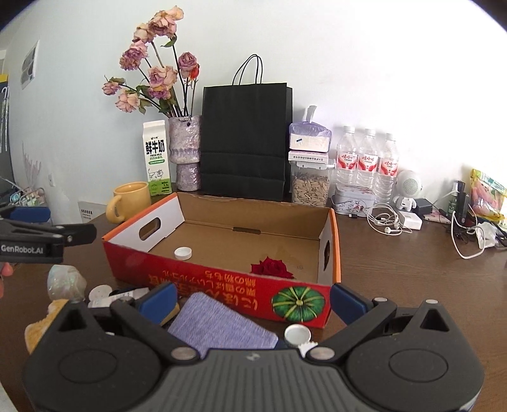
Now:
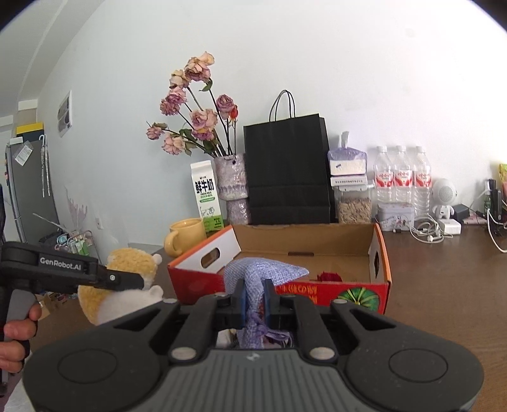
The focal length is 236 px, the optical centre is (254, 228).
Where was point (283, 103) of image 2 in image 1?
[251, 67]
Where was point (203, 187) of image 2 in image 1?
[154, 148]
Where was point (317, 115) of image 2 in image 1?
[284, 84]
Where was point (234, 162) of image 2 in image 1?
[188, 124]
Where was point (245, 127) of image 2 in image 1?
[205, 88]
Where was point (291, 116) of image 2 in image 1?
[256, 81]
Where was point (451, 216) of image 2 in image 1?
[412, 209]
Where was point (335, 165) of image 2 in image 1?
[296, 139]
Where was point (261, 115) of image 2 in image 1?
[225, 78]
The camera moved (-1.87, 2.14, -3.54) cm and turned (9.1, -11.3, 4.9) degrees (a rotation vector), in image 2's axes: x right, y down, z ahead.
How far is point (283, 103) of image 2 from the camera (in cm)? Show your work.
Match in image 1: (251, 67)
Lens distortion: too large to triangulate
Depth ≈ 69.6 cm
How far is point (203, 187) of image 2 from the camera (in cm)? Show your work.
Match in image 1: (154, 148)
Lens distortion: too large to triangulate
Depth ≈ 74.7 cm
